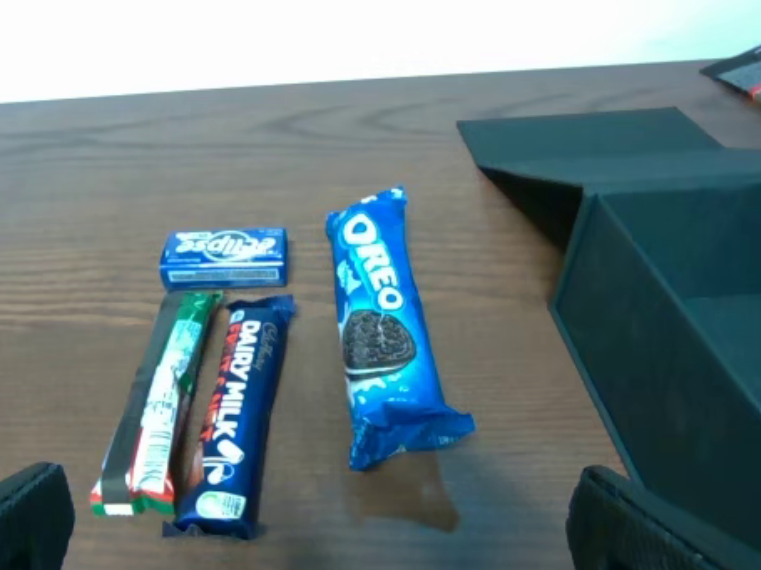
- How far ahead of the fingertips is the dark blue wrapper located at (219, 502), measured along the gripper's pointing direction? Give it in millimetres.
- Something like 94 millimetres.
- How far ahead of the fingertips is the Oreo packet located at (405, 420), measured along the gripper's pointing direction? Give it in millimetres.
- Something like 114 millimetres.
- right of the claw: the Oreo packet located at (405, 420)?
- yes
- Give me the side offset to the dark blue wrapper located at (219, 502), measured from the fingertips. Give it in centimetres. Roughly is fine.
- Looks like 4 centimetres to the left.
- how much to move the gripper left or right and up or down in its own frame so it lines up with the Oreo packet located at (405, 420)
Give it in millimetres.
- It's 38 millimetres to the right and 74 millimetres down.
